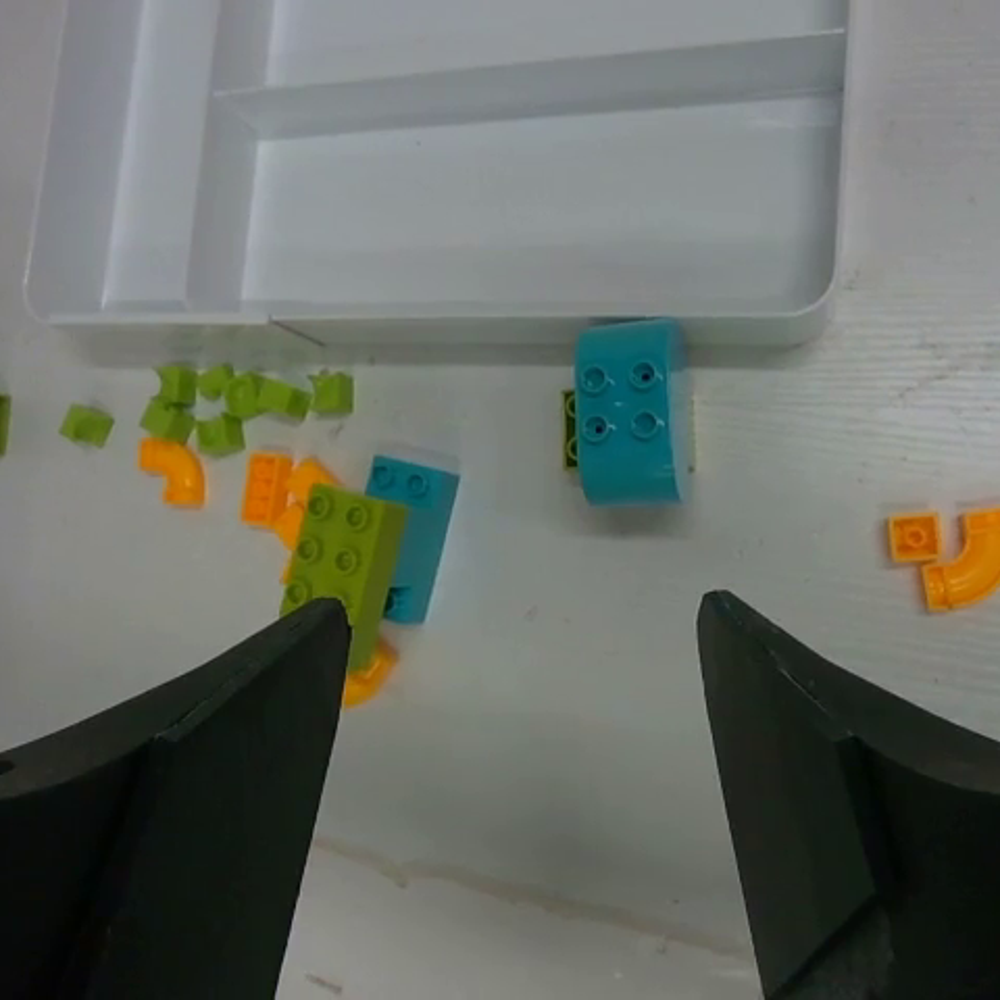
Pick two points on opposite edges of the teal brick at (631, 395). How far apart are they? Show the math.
True size: about 6.1 cm
Edges: (629, 322), (636, 505)
Size in the image = sqrt((636 - 629)^2 + (505 - 322)^2) = 183 px
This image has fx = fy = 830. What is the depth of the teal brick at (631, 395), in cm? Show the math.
Depth = focal length * true size / size in the image = 830 * 6.1 / 183 = 27.7 cm
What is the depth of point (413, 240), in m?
0.36
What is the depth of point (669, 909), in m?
0.31
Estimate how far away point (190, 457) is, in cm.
38.2
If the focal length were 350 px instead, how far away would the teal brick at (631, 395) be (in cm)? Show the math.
Depth = focal length * true size / size in the image = 350 * 6.1 / 183 = 11.7 cm
